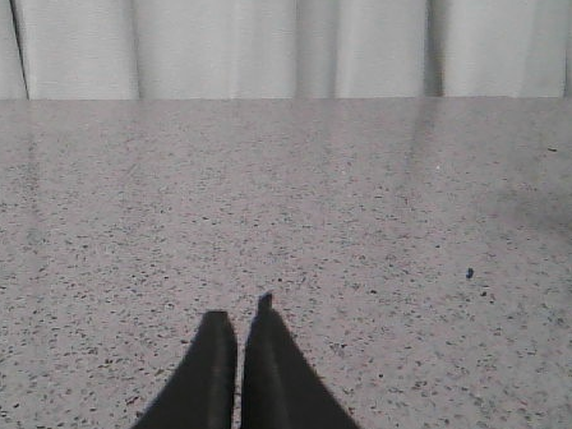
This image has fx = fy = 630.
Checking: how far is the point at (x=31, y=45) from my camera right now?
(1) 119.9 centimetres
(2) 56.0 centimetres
2
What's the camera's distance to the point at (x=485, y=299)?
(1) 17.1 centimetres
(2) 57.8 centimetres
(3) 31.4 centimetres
3
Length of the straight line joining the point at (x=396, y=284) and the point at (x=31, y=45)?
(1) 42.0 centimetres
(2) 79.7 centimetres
1
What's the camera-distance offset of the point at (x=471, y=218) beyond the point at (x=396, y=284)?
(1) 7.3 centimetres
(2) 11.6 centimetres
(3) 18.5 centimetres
1
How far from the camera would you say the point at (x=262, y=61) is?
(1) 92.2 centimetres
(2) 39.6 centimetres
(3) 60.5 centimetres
3
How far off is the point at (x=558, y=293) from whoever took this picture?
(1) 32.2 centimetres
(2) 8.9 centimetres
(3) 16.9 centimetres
1
